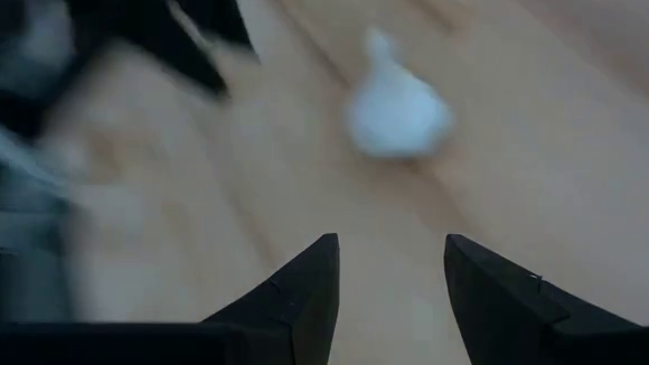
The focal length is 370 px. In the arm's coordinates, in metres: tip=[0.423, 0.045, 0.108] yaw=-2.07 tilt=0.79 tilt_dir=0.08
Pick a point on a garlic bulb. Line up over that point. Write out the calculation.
Garlic bulb: at (398, 117)
Spot straight below the gripper: (478, 267)
Error right in the image ≈ -0.030 m
Error up in the image ≈ 0.084 m
Image right, in the arm's axes = (cos(yaw), sin(yaw)) = (cos(-2.07), sin(-2.07)) = (-0.479, -0.878)
Image up, in the arm's axes = (-sin(yaw), cos(yaw)) = (0.878, -0.479)
Move = error right × image right + error up × image up = -0.030 × (-0.479, -0.878) + 0.084 × (0.878, -0.479) = (0.088, -0.014) m
New position = tip + move = (0.423, 0.045) + (0.088, -0.014) = (0.511, 0.031) m
Length of the move = √(0.088² + (-0.014)²) = 0.089 m
Already lined up (within 0.02 m)? 0.089 ≥ 0.02, so no
